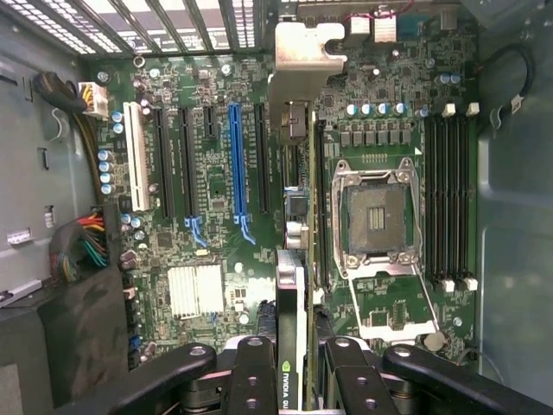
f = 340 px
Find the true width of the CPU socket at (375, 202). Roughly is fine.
8 centimeters

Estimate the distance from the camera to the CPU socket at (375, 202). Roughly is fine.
29 centimeters

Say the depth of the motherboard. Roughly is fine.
29 centimeters

